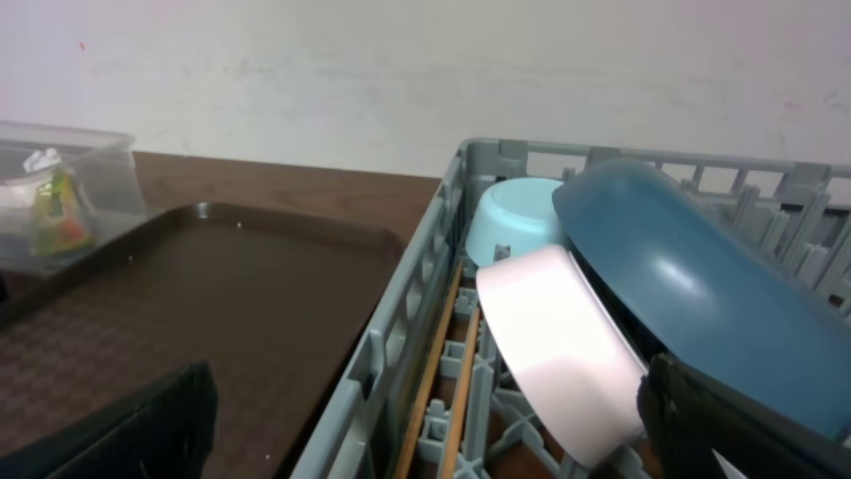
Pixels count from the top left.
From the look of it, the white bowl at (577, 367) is 18.7cm from the camera.
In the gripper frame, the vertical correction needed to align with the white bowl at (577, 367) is 5.8cm down.
